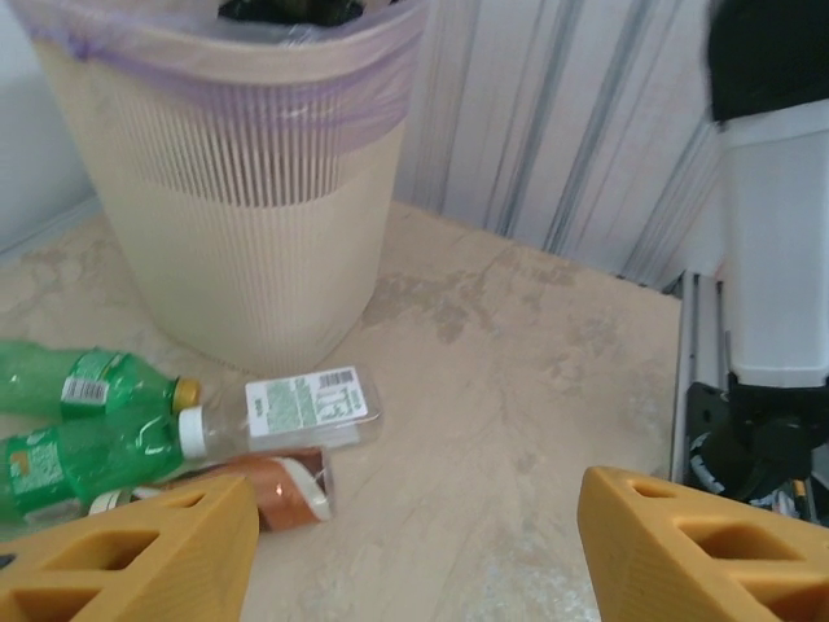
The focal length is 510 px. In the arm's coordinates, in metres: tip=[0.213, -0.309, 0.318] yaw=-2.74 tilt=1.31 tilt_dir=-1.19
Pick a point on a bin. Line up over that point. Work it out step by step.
Bin: pixel (246, 220)
Spot straight below the gripper: below the image
Error right in the image ≈ -0.103 m
Error up in the image ≈ 0.244 m
Image right, in the arm's axes = (cos(yaw), sin(yaw)) = (cos(-2.74), sin(-2.74)) = (-0.920, -0.391)
Image up, in the arm's axes = (-sin(yaw), cos(yaw)) = (0.391, -0.920)
Move = error right * image right + error up * image up = -0.103 * (-0.920, -0.391) + 0.244 * (0.391, -0.920) = (0.190, -0.184) m
Target = tip + move = (0.213, -0.309) + (0.190, -0.184) = (0.403, -0.493) m
Length of the move = sqrt(0.190^2 + (-0.184)^2) = 0.264 m
Lined up before moving (within 0.02 m)? 0.264 >= 0.02, so no
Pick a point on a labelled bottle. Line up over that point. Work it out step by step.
Labelled bottle: pixel (305, 402)
Spot straight below the gripper: below the image
Error right in the image ≈ -0.063 m
Error up in the image ≈ 0.210 m
Image right, in the arm's axes = (cos(yaw), sin(yaw)) = (cos(-2.74), sin(-2.74)) = (-0.920, -0.391)
Image up, in the arm's axes = (-sin(yaw), cos(yaw)) = (0.391, -0.920)
Move = error right * image right + error up * image up = -0.063 * (-0.920, -0.391) + 0.210 * (0.391, -0.920) = (0.140, -0.169) m
Target = tip + move = (0.213, -0.309) + (0.140, -0.169) = (0.353, -0.478) m
Length of the move = sqrt(0.140^2 + (-0.169)^2) = 0.219 m
Lined up before moving (within 0.02 m)? 0.219 >= 0.02, so no
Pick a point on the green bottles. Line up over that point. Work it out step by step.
Green bottles: pixel (78, 434)
Spot straight below the gripper: below the image
Error right in the image ≈ -0.213 m
Error up in the image ≈ 0.154 m
Image right, in the arm's axes = (cos(yaw), sin(yaw)) = (cos(-2.74), sin(-2.74)) = (-0.920, -0.391)
Image up, in the arm's axes = (-sin(yaw), cos(yaw)) = (0.391, -0.920)
Move = error right * image right + error up * image up = -0.213 * (-0.920, -0.391) + 0.154 * (0.391, -0.920) = (0.256, -0.058) m
Target = tip + move = (0.213, -0.309) + (0.256, -0.058) = (0.469, -0.367) m
Length of the move = sqrt(0.256^2 + (-0.058)^2) = 0.262 m
Lined up before moving (within 0.02 m)? 0.262 >= 0.02, so no
